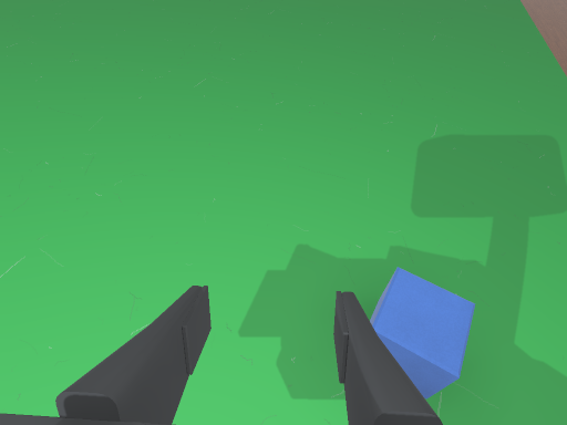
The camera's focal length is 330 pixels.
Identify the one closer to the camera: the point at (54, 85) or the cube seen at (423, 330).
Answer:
cube seen at (423, 330)
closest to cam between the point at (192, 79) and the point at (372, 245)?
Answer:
point at (372, 245)
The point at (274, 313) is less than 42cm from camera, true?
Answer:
yes
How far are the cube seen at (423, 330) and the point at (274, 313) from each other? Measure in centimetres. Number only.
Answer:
7.5
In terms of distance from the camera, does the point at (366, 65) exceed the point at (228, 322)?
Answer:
yes
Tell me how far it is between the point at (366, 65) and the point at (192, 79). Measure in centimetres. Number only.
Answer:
20.0
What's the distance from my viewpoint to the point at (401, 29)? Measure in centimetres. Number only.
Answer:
47.1
